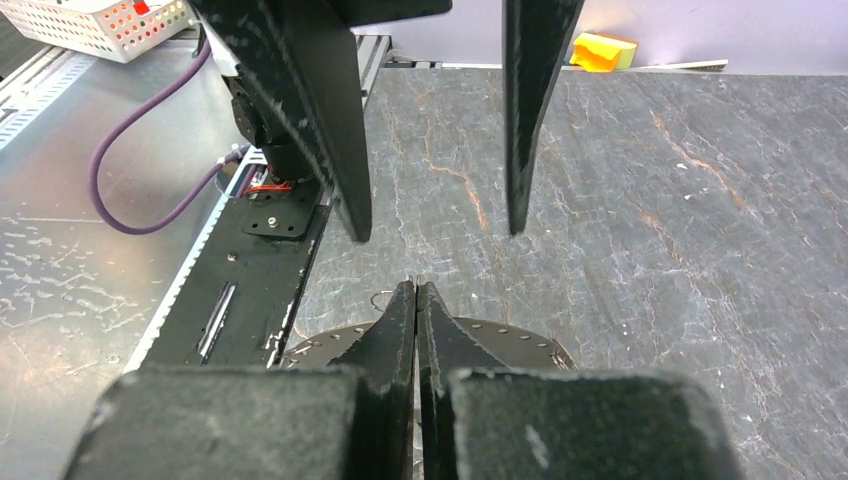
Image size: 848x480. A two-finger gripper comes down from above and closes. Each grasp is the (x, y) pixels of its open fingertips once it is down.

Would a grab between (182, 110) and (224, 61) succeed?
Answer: Yes

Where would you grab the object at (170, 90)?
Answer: [[138, 124], [166, 136]]

